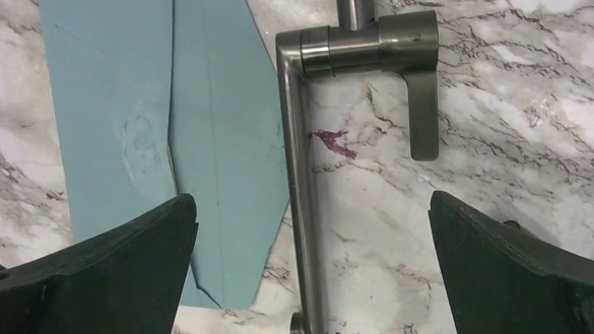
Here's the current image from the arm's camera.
- To get my fingers lined up with the metal faucet bar, which way and how far do I move sideways? (Unit: centimetres) Number only. Use signs: + is right.
= 4.1
- With 20 centimeters more along my pointing direction, would I still be short of the envelope? Return a boolean.
= false
- Which way is the envelope from the fingertips, left or right, and how far? (Unit: centimetres) Number only. Use signs: + is right.
= -9.5
